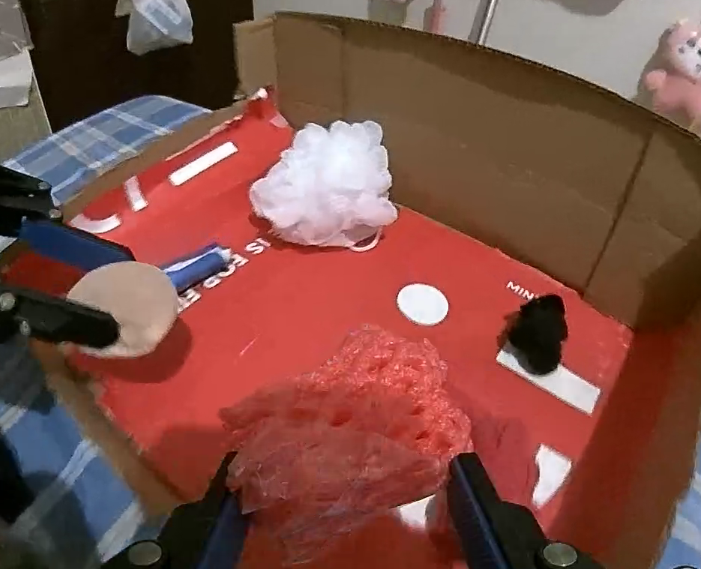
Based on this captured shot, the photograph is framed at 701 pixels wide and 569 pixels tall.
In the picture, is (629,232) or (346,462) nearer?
(346,462)

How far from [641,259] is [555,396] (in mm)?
101

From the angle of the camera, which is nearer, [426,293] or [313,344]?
[313,344]

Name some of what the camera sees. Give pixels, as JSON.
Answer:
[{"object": "crumpled red mesh sponge", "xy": [352, 422]}]

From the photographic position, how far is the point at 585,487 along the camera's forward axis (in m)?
0.192

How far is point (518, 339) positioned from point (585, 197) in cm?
9.7

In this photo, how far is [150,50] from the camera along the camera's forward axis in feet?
3.925

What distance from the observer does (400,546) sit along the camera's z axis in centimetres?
17.7

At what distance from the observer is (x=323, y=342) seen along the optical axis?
0.256 m

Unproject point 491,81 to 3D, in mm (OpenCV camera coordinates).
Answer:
(83, -124, 250)

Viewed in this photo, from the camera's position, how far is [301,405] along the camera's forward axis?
0.365 feet

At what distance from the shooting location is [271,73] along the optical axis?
0.348 metres

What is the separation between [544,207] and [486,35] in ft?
2.967

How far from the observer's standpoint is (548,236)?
28.3cm

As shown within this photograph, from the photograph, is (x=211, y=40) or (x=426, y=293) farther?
(x=211, y=40)

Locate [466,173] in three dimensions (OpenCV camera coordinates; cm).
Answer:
(7.7, -7.6, 30.0)

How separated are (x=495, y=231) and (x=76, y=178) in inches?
15.72

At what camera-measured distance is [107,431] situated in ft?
0.610
